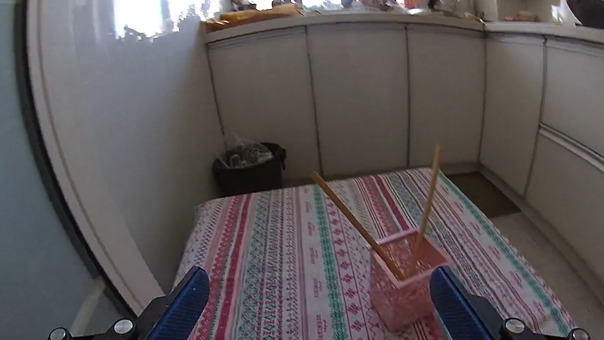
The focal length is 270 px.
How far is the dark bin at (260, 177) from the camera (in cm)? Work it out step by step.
Real size ~ 25.9 cm
Edge pixels: (214, 174), (284, 163)
Apparent size = sqrt((284 - 214)**2 + (174 - 163)**2) = 71 px
Depth = focal length * real size / apparent size = 270 * 25.9 / 71 = 98.5 cm
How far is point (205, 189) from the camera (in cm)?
86.4
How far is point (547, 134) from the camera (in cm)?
69.2
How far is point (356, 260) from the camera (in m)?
0.425
